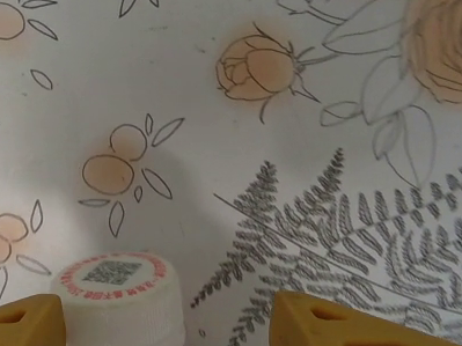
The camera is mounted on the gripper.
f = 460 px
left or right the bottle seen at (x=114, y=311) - left
